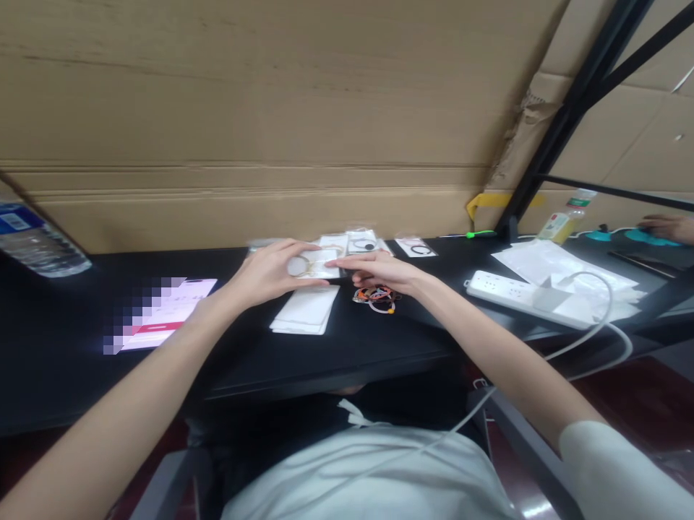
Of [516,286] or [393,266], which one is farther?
[516,286]

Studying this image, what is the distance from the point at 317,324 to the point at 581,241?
32.60 inches

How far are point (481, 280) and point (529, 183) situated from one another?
372 mm

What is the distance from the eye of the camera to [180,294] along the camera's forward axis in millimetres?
418

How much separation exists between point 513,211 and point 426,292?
1.590ft

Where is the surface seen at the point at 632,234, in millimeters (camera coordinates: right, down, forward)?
(856, -101, 551)

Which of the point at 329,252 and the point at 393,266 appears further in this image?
the point at 329,252

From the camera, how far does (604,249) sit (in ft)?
1.793

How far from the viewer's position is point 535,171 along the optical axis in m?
0.464

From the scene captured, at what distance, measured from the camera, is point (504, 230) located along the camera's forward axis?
1.873 ft

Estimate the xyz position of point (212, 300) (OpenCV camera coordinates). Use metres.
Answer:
(-0.157, 0.063, 0.292)

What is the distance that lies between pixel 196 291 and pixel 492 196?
699mm

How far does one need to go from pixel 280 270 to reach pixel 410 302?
219mm

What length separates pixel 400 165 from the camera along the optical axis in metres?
0.482

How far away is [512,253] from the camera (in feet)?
1.637

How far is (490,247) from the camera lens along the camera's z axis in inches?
21.96

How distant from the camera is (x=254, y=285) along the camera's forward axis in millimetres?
301

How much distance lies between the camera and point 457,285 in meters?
0.424

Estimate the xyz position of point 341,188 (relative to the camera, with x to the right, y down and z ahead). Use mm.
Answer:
(-9, -212, 500)

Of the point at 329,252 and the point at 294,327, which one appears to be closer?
the point at 294,327

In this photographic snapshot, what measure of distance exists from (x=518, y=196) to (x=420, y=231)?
0.277 m
